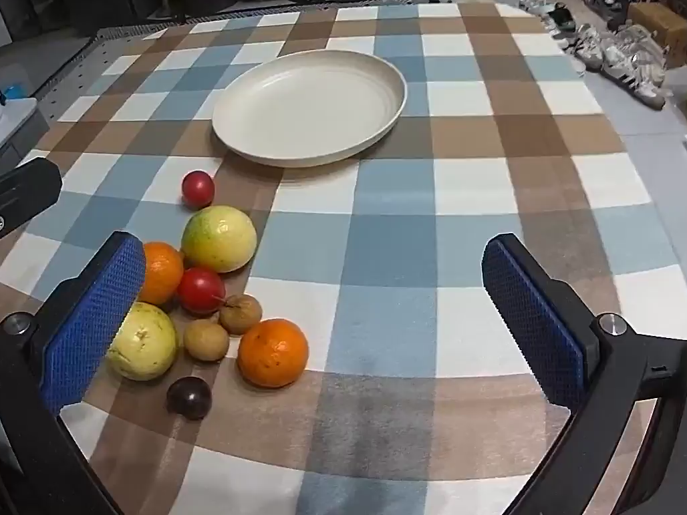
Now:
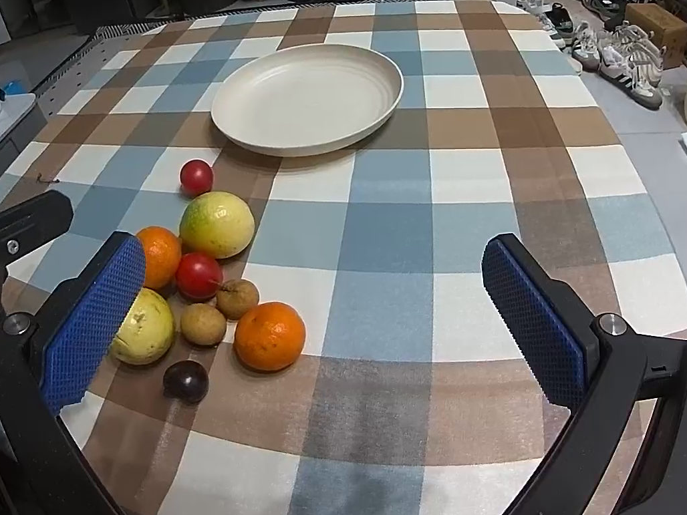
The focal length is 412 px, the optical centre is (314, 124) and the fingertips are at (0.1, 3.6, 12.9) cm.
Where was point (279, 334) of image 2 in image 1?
[282, 352]
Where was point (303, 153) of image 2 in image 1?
[305, 163]
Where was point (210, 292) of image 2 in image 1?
[213, 308]
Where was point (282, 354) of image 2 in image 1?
[285, 371]
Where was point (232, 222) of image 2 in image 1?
[234, 236]
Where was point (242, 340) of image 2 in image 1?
[246, 358]
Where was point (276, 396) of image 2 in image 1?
[279, 412]
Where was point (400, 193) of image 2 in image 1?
[404, 204]
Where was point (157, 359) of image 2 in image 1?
[160, 375]
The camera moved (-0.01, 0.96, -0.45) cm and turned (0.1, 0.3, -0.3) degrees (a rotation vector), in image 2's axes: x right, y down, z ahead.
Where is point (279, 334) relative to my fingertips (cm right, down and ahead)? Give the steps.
Same point in image 1: (282, 352)
Lens distortion: too large to triangulate
Depth by eye ~ 20.0 cm
Right of the camera ~ -1.9 cm
Down from the camera ~ 11.3 cm
From the fingertips = (right, down, depth) - fingertips = (-1.9, 11.3, 20.0) - (0.1, 3.6, 12.9) = (-2.0, 7.7, 7.1) cm
Between the fingers? no
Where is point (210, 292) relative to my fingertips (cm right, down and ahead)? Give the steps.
Same point in image 1: (213, 308)
Lens distortion: too large to triangulate
Depth by eye ~ 24.9 cm
Right of the camera ~ -6.8 cm
Down from the camera ~ 11.1 cm
From the fingertips = (right, down, depth) - fingertips = (-6.8, 11.1, 24.9) - (0.1, 3.6, 12.9) = (-6.9, 7.5, 12.0) cm
Between the fingers? no
